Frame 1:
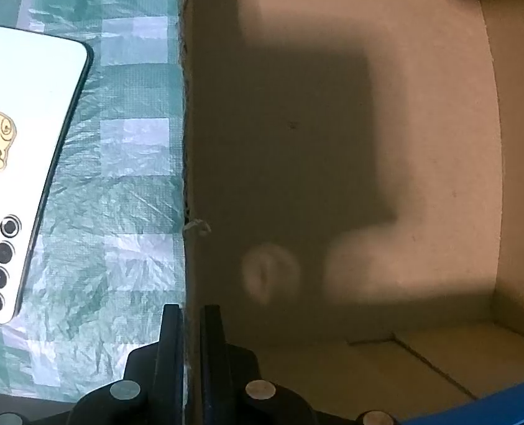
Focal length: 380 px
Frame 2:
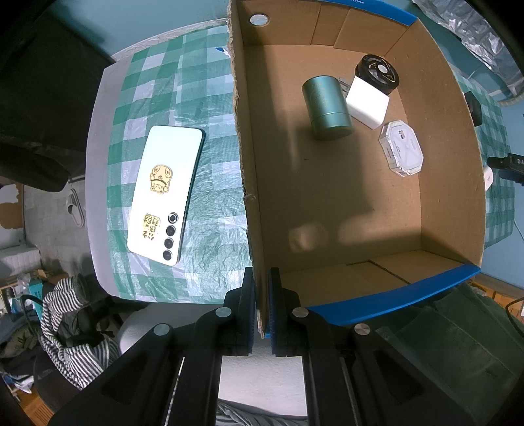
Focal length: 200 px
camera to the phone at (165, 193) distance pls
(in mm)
I'd say 207 mm.

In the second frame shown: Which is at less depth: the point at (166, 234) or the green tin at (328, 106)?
That's the green tin at (328, 106).

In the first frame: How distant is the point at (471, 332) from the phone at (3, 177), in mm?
Close to 295 mm.

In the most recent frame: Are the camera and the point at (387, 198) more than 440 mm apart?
no

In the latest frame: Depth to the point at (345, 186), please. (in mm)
Maybe 206 mm.

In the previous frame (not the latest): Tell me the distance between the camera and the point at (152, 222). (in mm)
Roughly 185 mm from the viewpoint.

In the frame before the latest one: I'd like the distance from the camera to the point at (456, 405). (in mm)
Somewhere near 137 mm.

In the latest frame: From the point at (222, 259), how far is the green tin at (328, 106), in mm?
192 mm

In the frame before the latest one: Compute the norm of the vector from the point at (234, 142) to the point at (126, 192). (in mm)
The distance is about 60 mm.

